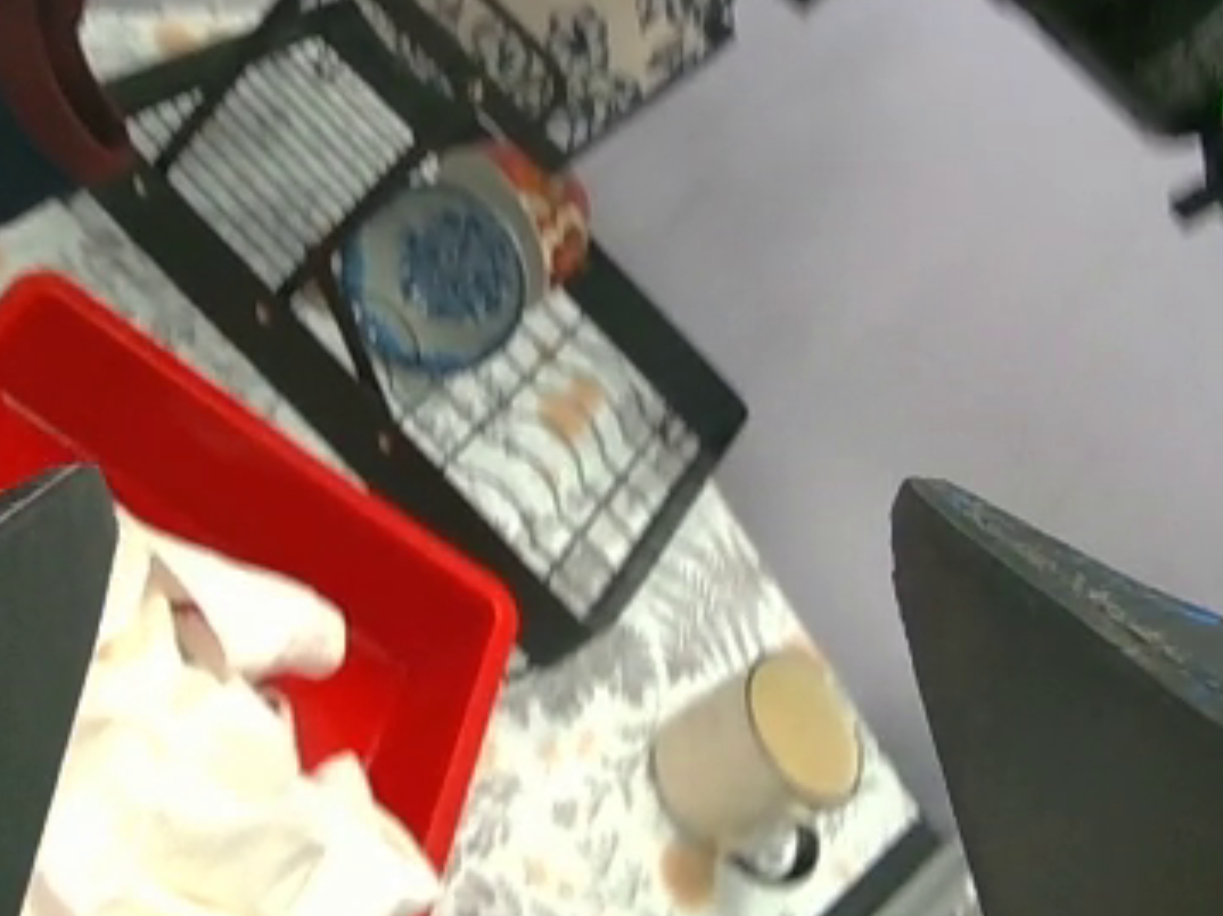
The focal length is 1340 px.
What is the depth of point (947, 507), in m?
0.13
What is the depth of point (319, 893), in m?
0.48
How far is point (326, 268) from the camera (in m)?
0.69
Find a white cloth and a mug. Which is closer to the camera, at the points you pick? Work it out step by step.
White cloth: at (213, 886), depth ~ 45.4 cm
Mug: at (760, 753), depth ~ 71.9 cm
Depths: 45.4 < 71.9
Closer: white cloth
